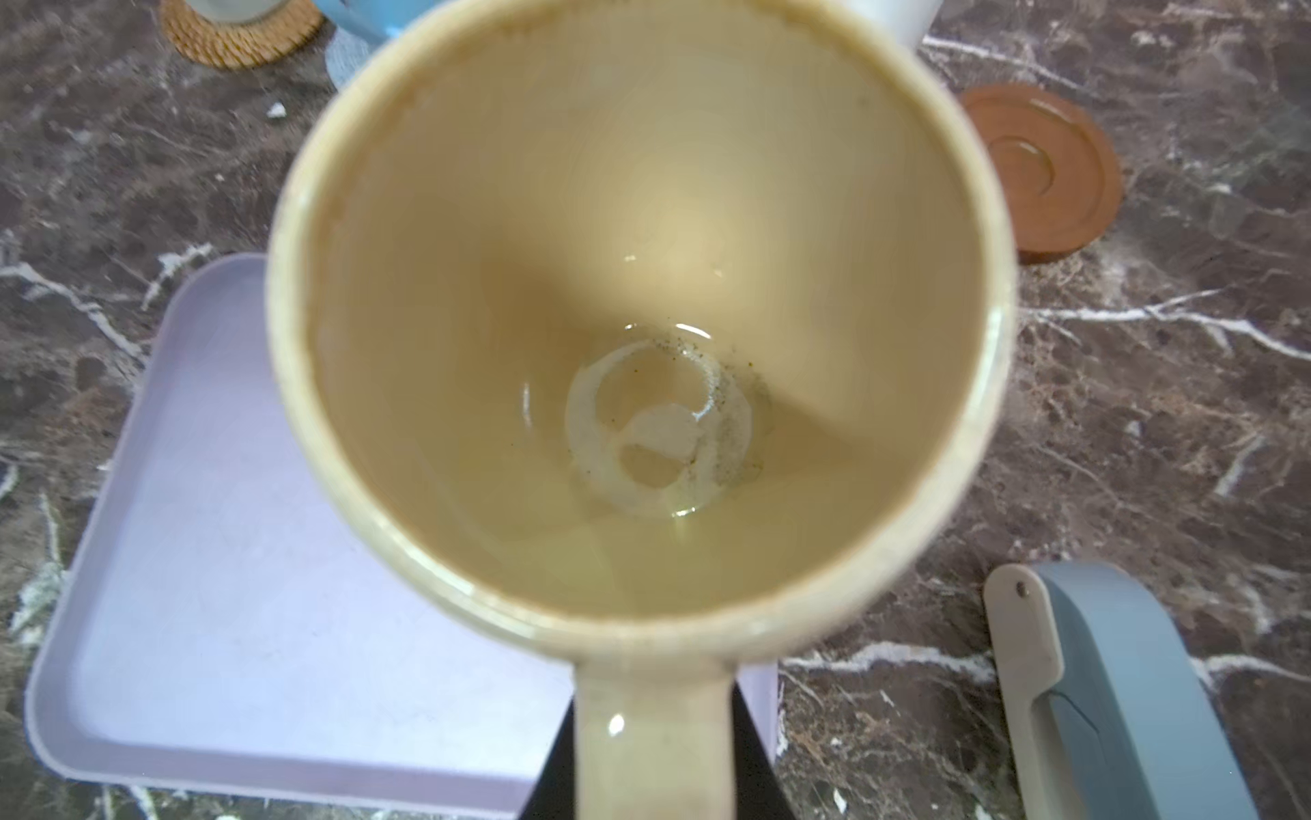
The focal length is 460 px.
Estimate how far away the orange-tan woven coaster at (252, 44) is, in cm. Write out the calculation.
Real size ~ 9.3 cm
Edge pixels: (165, 34), (313, 34)
Size in the image = 313 - 165 = 148 px
Distance from the camera = focal length * real size / size in the image = 460 * 9.3 / 148 = 28.9 cm
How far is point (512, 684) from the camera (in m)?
0.200
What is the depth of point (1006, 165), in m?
0.265
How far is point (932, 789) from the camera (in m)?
0.194
